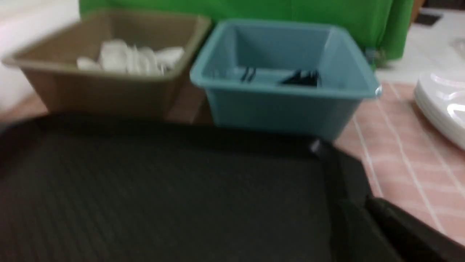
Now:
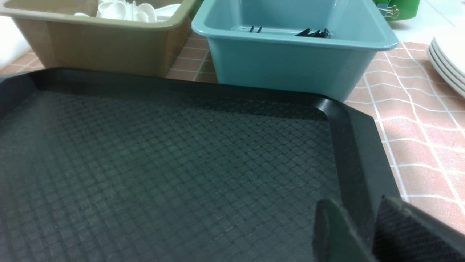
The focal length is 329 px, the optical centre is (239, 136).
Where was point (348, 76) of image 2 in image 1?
[337, 119]
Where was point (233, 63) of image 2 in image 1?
[228, 107]
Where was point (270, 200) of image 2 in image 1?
[265, 240]
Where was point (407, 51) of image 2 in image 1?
[394, 91]
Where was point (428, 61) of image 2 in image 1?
[414, 102]
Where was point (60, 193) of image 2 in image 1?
[61, 236]
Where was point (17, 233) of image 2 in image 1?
out of view
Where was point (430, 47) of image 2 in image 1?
[415, 90]
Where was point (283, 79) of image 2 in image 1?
[276, 121]
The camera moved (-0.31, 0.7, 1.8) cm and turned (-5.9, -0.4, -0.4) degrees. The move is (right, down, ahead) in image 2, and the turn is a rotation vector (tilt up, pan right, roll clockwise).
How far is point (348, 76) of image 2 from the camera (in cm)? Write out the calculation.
Match in image 1: (337, 119)
Lens distortion: small
With the camera's turn undone = (337, 119) rotated by (5.9, 0.4, 0.4) degrees = (341, 85)
Disparity in y = 85 − 76 = 9 px, too small to triangulate
Depth ≈ 37.6 cm
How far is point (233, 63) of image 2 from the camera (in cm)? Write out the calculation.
Match in image 1: (228, 107)
Lens distortion: small
With the camera's turn undone = (228, 107) rotated by (5.9, 0.4, 0.4) degrees = (230, 72)
Disparity in y = 72 − 63 = 9 px, too small to triangulate
Depth ≈ 39.2 cm
